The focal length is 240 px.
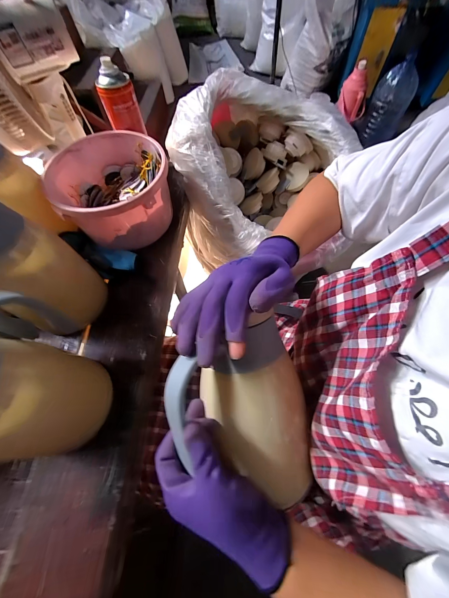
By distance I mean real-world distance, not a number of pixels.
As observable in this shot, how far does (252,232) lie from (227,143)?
0.384m

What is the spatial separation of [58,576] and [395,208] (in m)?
0.591

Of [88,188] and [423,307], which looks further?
[88,188]

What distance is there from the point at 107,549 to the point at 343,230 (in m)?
0.546

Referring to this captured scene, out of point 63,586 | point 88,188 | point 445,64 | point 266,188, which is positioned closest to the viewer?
point 63,586

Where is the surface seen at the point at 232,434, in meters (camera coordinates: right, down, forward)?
(0.009, 0.147, 0.261)

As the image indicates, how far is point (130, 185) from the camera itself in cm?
51.0

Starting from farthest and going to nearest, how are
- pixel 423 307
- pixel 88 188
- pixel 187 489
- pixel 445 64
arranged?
pixel 445 64
pixel 88 188
pixel 187 489
pixel 423 307

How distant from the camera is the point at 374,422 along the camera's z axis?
0.184 meters

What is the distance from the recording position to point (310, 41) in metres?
1.717

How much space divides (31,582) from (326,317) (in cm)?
48.0

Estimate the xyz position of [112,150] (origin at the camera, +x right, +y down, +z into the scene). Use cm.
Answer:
(-24.3, -32.1, 52.4)

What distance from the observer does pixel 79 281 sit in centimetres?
41.5

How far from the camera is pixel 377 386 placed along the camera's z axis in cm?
19.0

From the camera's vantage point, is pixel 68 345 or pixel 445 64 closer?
pixel 68 345

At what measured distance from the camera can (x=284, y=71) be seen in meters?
2.013

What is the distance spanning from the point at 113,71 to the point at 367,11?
1.833 meters

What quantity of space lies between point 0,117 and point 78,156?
0.196 metres

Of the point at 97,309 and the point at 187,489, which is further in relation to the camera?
the point at 97,309

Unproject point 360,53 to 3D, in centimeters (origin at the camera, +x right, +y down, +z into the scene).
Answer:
(86.6, -156.2, 153.7)

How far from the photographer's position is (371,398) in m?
0.190

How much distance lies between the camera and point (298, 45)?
5.574 ft

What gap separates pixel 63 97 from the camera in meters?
0.654
